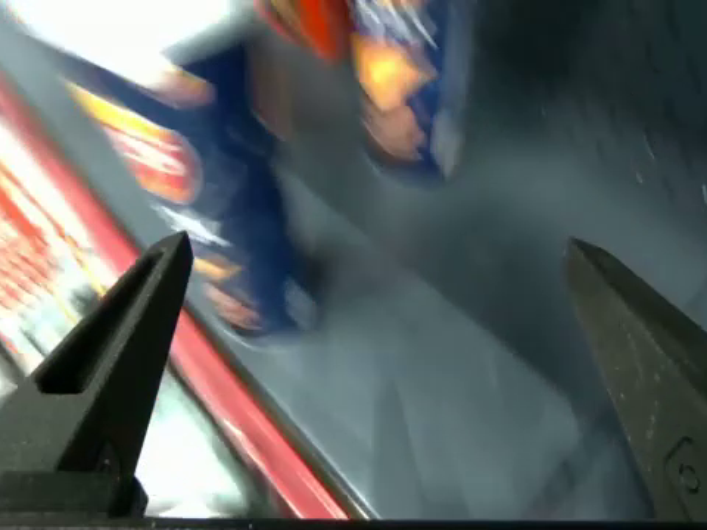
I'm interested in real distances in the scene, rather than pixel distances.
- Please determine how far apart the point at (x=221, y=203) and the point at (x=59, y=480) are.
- 14 centimetres
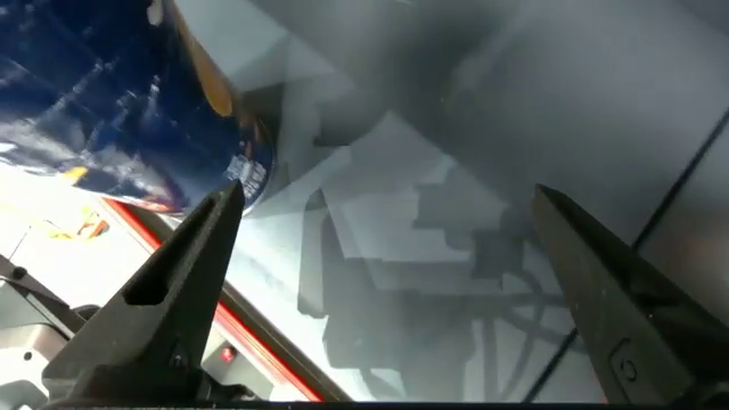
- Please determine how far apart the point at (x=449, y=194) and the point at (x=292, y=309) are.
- 10 centimetres
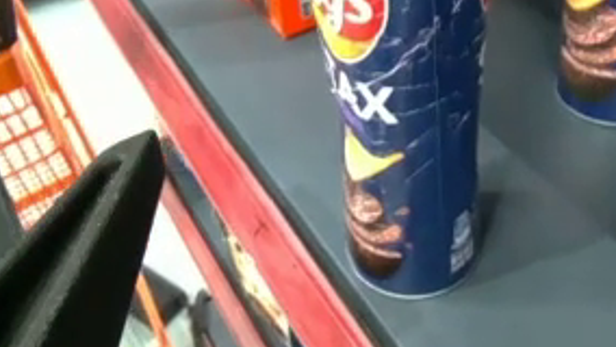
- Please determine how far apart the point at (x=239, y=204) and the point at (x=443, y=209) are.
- 16 centimetres
